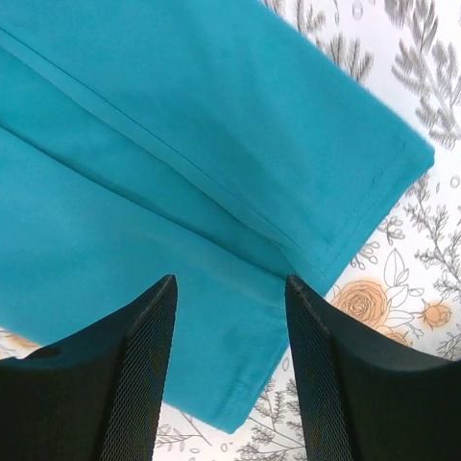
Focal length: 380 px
In a left-to-right scan of the image, is the floral cloth @ (443, 279) met before or after the midpoint?
after
Should a person facing the camera turn left to look at the teal cloth @ (119, 144)?
no
